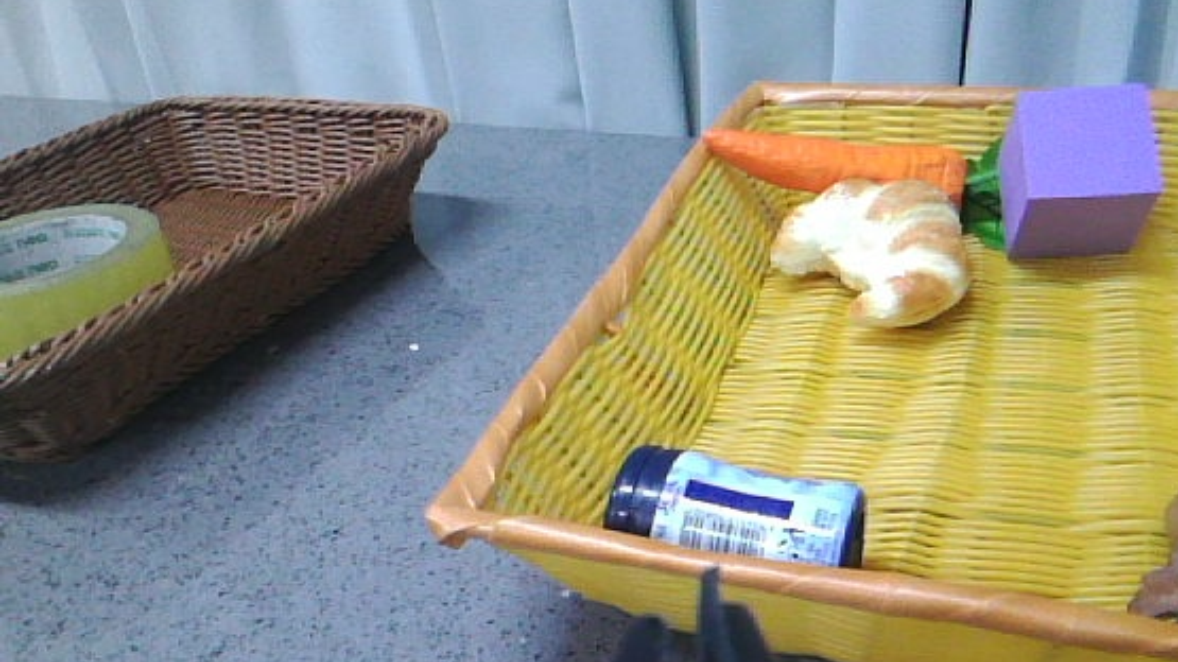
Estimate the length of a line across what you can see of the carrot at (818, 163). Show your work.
Physical size ≈ 12.9 cm
Endpoints: (715, 155), (964, 176)
Apparent size = √((964 − 715)² + (176 − 155)²) = 250 px
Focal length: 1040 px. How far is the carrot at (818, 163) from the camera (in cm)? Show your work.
Depth = focal length × physical size / apparent size = 1040 × 12.9 / 250 = 53.7 cm
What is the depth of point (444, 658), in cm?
35.1
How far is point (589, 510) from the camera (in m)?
0.370
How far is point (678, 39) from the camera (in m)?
0.757
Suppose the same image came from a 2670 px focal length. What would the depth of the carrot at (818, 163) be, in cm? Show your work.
Depth = focal length × physical size / apparent size = 2670 × 12.9 / 250 = 137.8 cm
